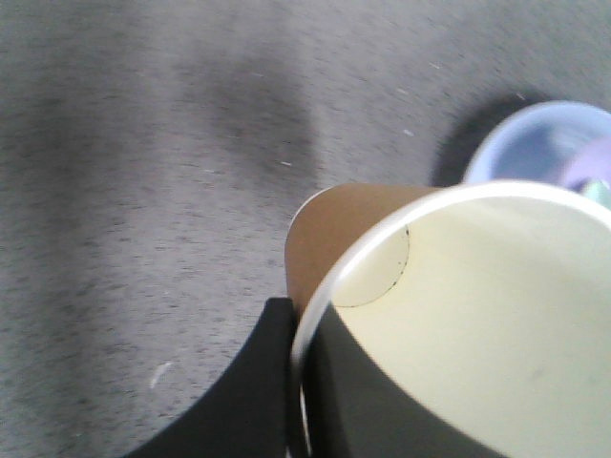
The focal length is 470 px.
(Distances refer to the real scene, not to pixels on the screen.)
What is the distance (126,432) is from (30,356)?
2.76 inches

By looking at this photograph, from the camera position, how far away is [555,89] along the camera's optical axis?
400 millimetres

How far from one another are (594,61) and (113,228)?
424 millimetres

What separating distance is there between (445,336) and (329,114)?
0.715ft

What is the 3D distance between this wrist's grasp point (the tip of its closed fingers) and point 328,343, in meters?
0.031

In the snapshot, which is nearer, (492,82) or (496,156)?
(496,156)

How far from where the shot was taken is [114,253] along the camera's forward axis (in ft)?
0.949

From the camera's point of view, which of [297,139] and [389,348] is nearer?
[389,348]

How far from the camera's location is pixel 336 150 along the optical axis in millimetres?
340

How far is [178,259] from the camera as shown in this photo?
11.78 inches

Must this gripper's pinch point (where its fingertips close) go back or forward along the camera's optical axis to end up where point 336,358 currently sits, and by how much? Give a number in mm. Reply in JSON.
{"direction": "back", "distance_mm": 35}

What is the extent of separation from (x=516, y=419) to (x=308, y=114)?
0.822ft

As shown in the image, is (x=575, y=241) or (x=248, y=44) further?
(x=248, y=44)

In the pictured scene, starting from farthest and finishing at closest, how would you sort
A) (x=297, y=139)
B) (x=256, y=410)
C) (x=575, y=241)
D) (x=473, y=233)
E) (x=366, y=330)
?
(x=297, y=139)
(x=366, y=330)
(x=473, y=233)
(x=575, y=241)
(x=256, y=410)

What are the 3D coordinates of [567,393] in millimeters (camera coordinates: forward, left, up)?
(121, -70, -47)

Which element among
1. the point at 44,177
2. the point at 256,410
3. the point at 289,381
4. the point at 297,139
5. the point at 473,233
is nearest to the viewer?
the point at 256,410

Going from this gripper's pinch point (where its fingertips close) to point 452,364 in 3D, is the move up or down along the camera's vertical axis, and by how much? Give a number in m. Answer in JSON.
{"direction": "down", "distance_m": 0.018}

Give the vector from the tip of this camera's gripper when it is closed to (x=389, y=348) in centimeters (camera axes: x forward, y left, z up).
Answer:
(4.4, -3.3, -1.9)

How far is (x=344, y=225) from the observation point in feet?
0.387

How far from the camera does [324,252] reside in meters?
0.115

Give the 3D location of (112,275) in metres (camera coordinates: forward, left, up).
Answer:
(0.287, 0.110, -0.040)

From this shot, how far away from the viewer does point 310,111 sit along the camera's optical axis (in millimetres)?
340

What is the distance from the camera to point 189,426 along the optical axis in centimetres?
6.6

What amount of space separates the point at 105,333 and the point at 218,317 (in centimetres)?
6.6

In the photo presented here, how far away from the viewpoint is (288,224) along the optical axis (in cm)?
32.2

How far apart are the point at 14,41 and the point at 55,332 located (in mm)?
180

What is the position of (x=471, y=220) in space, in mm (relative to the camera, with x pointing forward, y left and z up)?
(146, -55, -4)
